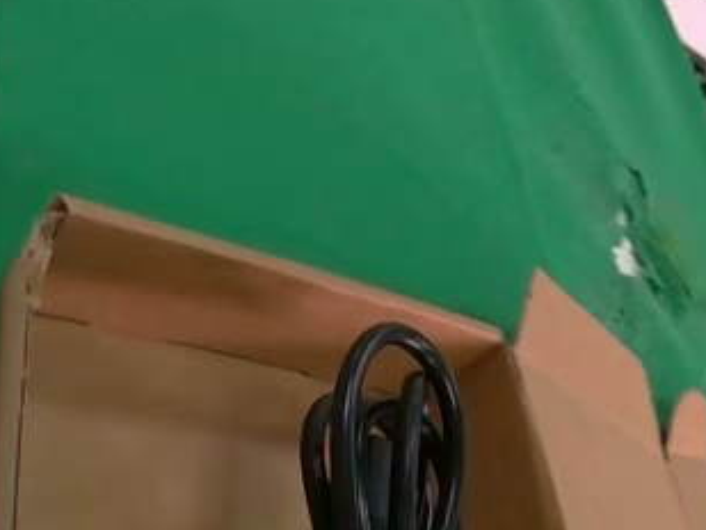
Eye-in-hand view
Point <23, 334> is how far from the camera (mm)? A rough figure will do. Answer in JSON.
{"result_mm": 229}
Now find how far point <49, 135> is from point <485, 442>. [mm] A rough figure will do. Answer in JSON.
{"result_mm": 193}
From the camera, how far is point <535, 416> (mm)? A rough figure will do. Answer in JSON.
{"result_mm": 326}
